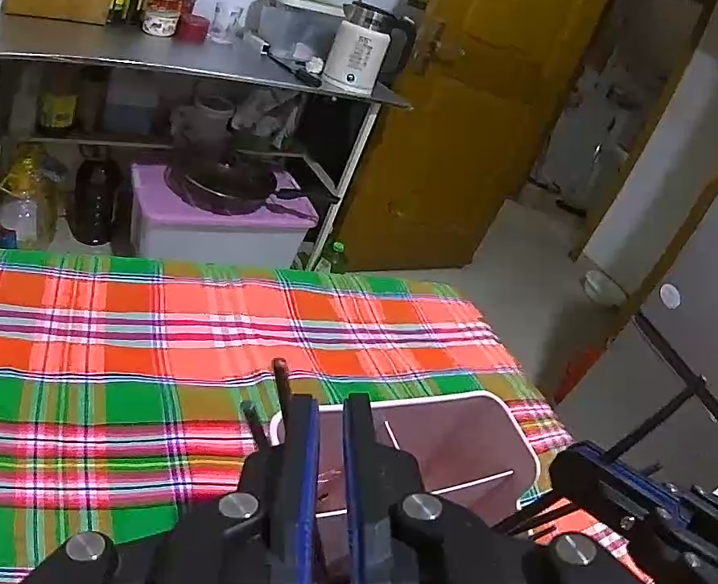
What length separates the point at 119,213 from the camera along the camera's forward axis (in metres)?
1.497

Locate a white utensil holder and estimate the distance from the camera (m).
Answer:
(491,443), 0.286 m

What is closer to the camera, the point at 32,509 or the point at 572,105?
the point at 32,509

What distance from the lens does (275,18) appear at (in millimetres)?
1286

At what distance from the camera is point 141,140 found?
1319 millimetres

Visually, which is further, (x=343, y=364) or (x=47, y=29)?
(x=47, y=29)

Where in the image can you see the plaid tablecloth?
(20, 403)

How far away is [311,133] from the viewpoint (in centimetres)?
163.4

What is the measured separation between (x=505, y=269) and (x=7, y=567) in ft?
8.232

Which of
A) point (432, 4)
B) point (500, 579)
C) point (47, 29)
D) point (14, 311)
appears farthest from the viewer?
point (432, 4)

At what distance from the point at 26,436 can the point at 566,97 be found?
12.229ft

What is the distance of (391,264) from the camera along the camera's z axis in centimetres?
201.4

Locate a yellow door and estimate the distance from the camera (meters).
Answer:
(511, 40), 1.497 meters

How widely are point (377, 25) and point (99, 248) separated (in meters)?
1.128

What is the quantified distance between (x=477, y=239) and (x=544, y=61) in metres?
0.879

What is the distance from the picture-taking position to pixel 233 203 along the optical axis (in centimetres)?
131.1

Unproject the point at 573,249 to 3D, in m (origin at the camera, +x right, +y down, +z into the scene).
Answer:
(1.461, -0.282, 3.139)

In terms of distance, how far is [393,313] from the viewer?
0.577 metres

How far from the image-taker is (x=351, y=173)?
1458mm

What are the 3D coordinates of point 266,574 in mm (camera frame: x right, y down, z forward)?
(-14, 45, 69)
